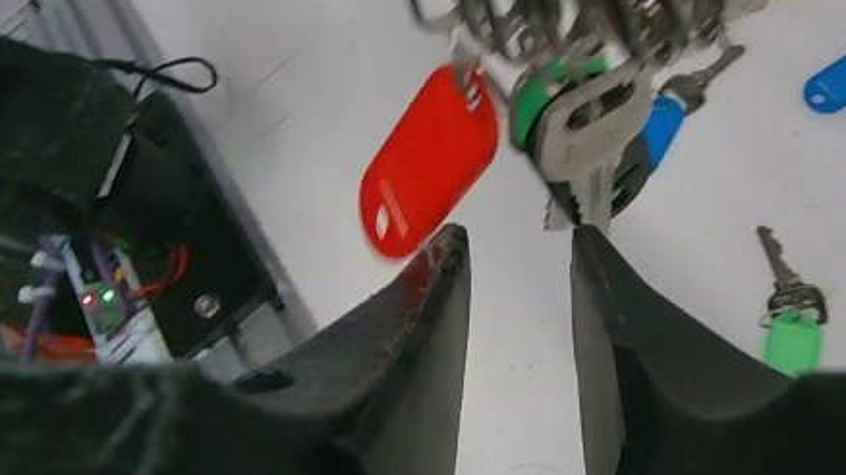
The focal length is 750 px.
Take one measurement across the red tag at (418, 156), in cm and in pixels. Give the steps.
Physical size ≈ 1.9 cm
Endpoints: (390, 137), (469, 190)
Size in the image = √((469 − 390)² + (190 − 137)²) = 95 px
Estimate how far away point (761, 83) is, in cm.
39.0
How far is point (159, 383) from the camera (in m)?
0.03
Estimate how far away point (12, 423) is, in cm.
3.3
